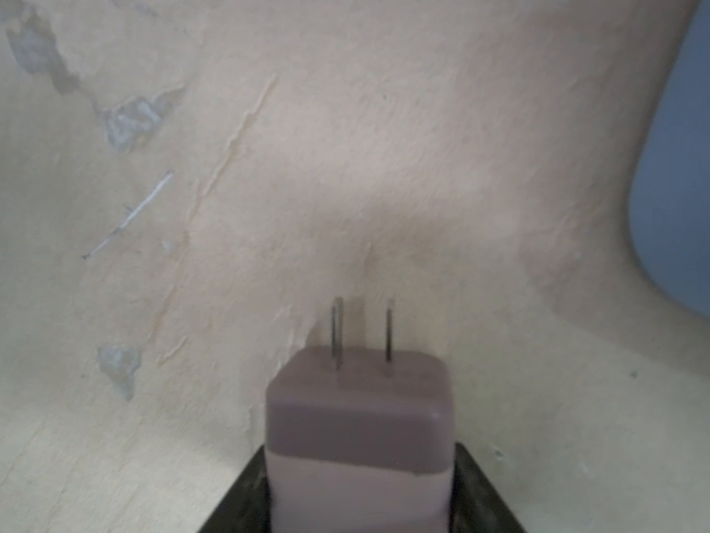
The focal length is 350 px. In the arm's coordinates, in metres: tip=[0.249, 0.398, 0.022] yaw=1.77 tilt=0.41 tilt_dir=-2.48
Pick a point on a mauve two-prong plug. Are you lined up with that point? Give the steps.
Mauve two-prong plug: at (357, 415)
Where the gripper would land: (357, 470)
Offset right in the picture: about 0.004 m
Offset up in the picture: about 0.024 m
Picture right, in the arm's axes = (cos(yaw), sin(yaw)) = (cos(1.77), sin(1.77)) = (-0.198, 0.980)
Picture up, in the arm's axes = (-sin(yaw), cos(yaw)) = (-0.980, -0.198)
Move = offset right * picture right + offset up * picture up = 0.004 * (-0.198, 0.980) + 0.024 * (-0.980, -0.198) = (-0.024, -0.001) m
Target = tip + move = (0.249, 0.398) + (-0.024, -0.001) = (0.225, 0.397) m
Length of the move = sqrt((-0.024)^2 + (-0.001)^2) = 0.024 m
Lined up (within 0.02 m)? 0.024 >= 0.02, so no
